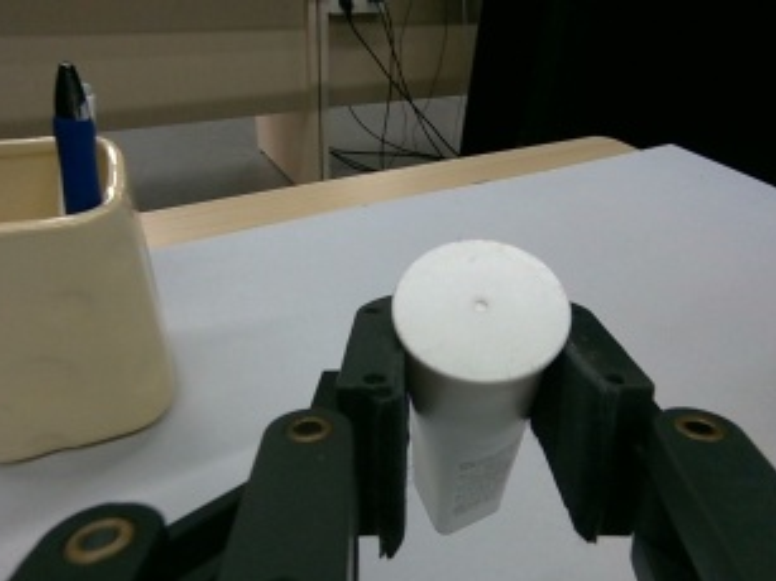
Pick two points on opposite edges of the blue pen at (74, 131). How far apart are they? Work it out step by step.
True size ≈ 4.9 cm
Endpoints: (69, 63), (81, 212)
Size in pixels = √((81 - 69)² + (212 - 63)²) = 149 px
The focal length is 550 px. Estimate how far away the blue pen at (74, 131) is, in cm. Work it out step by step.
Depth = focal length · true size / size in pixels = 550 · 4.9 / 149 = 18.1 cm
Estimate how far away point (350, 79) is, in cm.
166.2
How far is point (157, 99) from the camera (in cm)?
144.8
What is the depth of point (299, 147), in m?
1.845
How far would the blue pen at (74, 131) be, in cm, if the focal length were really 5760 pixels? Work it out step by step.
Depth = focal length · true size / size in pixels = 5760 · 4.9 / 149 = 189.4 cm
